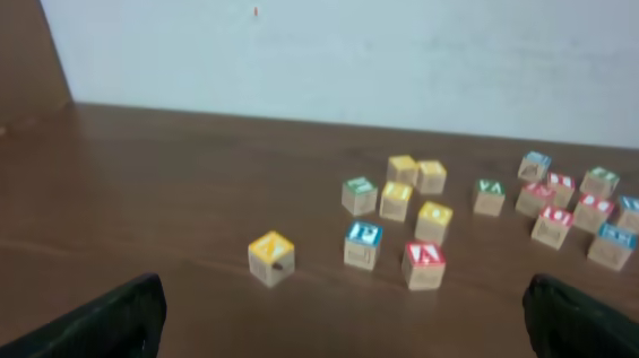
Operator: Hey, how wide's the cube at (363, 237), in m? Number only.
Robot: 0.030
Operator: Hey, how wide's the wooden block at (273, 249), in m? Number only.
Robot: 0.044
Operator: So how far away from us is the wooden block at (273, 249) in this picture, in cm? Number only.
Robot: 32.1
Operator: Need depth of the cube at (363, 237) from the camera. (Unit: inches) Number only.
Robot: 13.3
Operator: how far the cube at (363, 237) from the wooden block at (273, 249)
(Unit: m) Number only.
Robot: 0.082
